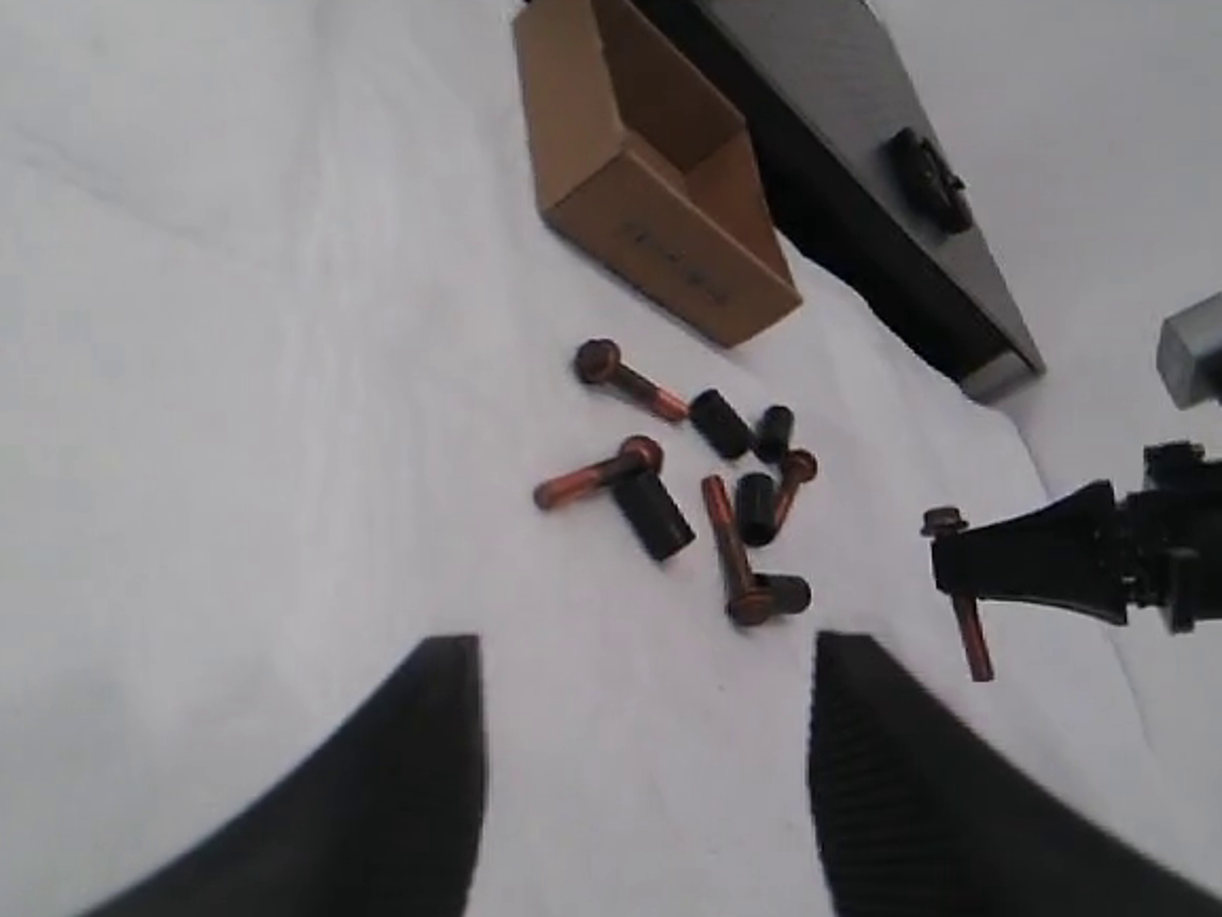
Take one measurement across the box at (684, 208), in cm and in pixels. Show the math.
Actual size: about 20.0 cm
Edge pixels: (515, 39), (789, 313)
Size in the image = sqrt((789 - 515)^2 + (313 - 39)^2) = 387 px
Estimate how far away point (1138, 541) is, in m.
0.393
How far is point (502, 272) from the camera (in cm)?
43.4
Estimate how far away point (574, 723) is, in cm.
33.4
